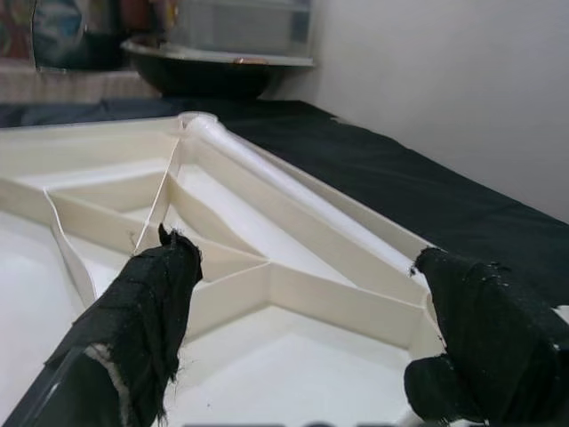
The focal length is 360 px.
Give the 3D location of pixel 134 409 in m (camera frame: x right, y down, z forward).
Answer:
(-0.028, 0.035, 0.065)

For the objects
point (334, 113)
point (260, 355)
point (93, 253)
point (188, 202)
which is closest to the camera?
point (260, 355)

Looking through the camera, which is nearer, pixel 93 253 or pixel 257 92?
pixel 93 253

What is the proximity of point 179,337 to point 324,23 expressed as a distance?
2.662 feet

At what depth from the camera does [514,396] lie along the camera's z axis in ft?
0.221

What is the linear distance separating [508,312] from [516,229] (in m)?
0.396

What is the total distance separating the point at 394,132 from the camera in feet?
2.169

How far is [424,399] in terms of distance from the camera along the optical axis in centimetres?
8.8

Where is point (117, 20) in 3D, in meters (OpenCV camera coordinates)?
(-0.446, -0.494, 0.934)

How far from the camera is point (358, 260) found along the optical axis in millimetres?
269

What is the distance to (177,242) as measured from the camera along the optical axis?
9.5 cm

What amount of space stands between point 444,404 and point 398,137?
620 millimetres

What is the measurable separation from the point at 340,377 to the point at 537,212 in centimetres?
39.6

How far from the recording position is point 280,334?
22.4cm

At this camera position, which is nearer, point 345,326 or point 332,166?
point 345,326

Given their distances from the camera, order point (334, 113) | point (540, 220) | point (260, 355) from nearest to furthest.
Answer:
point (260, 355) → point (540, 220) → point (334, 113)

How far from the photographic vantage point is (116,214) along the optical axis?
0.271 m

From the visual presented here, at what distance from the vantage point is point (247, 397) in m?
0.189

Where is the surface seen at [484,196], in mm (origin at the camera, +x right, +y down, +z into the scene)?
(257, -22, 485)

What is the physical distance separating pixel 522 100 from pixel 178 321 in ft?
1.793

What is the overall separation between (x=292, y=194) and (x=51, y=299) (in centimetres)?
20.1

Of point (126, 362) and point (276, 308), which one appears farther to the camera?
point (276, 308)

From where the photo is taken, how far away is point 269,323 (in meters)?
0.230
